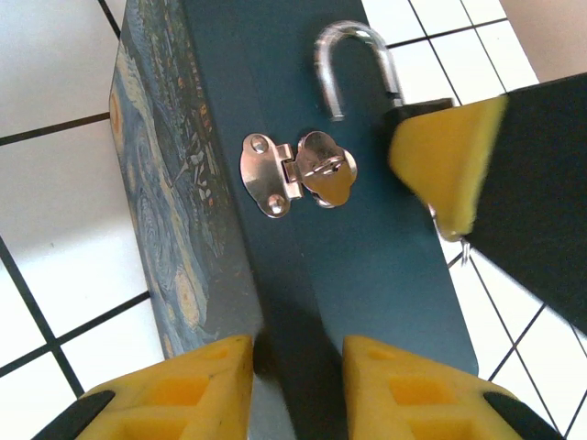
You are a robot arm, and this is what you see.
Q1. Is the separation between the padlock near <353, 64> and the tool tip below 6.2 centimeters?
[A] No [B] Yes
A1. [A]

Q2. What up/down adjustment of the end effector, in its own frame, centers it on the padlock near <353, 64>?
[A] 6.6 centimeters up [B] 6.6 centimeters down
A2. [A]

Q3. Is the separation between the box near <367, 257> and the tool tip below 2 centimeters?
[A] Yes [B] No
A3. [B]

